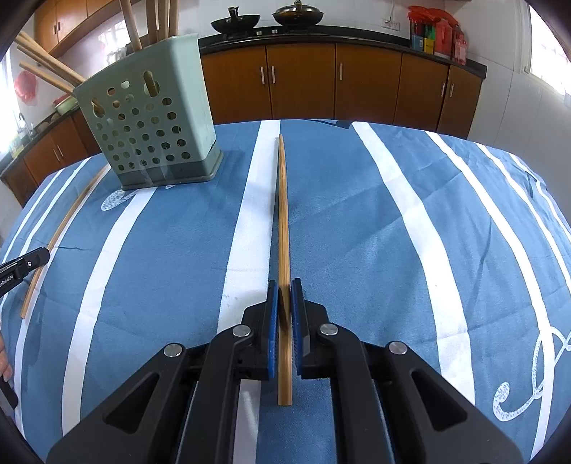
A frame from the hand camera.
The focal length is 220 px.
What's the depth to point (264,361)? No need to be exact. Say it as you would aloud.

seven centimetres

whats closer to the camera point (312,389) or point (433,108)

point (312,389)

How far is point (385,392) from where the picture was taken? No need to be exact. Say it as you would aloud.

five centimetres

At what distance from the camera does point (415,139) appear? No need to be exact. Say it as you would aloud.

twenty-six centimetres

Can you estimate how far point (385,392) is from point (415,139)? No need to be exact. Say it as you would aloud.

thirty-one centimetres

